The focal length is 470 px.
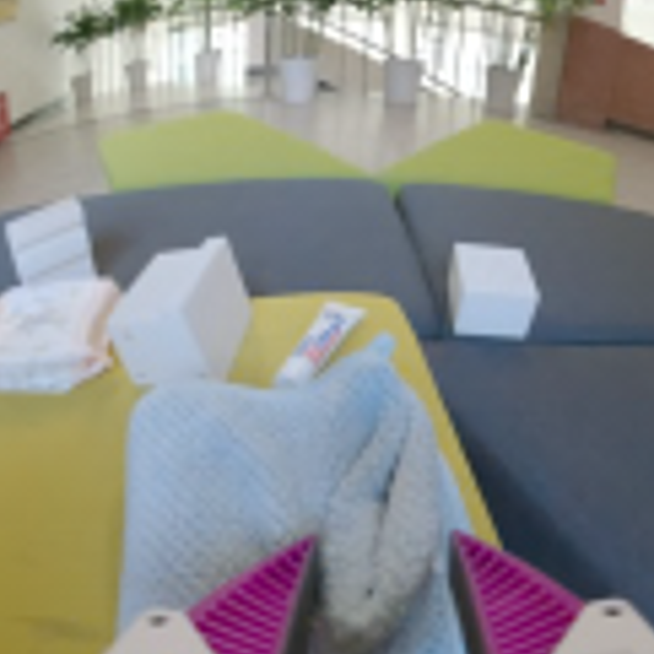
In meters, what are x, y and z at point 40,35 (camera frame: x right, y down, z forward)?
(-3.628, -3.615, 4.038)

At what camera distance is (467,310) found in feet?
1.491

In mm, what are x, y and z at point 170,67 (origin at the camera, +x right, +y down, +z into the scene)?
(-2007, -3218, 4982)

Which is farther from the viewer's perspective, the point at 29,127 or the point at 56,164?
the point at 29,127

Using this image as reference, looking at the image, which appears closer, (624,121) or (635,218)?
(635,218)

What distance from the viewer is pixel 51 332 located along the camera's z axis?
0.347 m

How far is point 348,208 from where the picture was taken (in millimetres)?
716

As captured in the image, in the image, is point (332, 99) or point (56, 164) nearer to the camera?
point (56, 164)

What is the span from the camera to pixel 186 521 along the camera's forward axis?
21.0 centimetres

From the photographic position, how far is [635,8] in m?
2.897

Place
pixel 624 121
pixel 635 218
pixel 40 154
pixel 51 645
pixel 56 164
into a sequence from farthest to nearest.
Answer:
pixel 624 121
pixel 40 154
pixel 56 164
pixel 635 218
pixel 51 645

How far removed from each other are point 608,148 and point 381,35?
2.281 m

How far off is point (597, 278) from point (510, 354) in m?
0.215

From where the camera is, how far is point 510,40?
3511 millimetres

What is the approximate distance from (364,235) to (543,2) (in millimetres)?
3863

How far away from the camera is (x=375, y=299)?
451 mm

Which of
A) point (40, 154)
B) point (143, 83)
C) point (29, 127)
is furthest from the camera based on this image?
point (143, 83)

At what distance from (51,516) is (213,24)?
232.88 inches

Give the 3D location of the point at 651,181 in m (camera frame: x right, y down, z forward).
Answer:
(2.170, -1.047, 2.555)

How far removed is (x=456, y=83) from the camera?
401.5 centimetres

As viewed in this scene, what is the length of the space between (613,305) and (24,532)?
0.632 meters

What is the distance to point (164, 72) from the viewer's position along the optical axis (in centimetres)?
502.5

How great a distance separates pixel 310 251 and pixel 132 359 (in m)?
0.318
